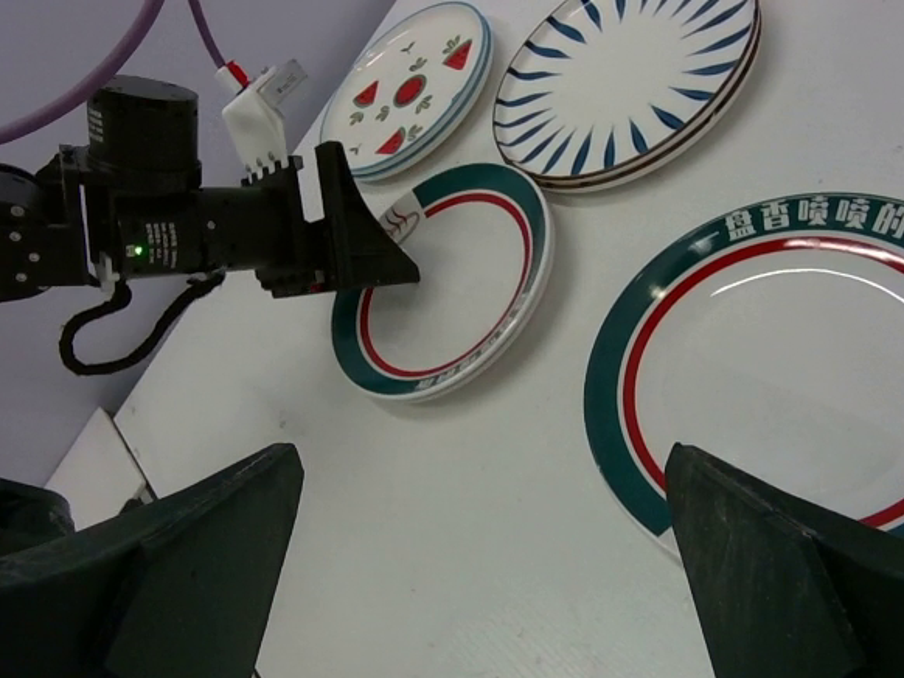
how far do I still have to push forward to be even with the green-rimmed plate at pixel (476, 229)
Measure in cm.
30 cm.
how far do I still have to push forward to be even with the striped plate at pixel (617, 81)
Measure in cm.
37 cm.
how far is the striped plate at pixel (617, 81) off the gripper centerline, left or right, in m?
0.10 m right.
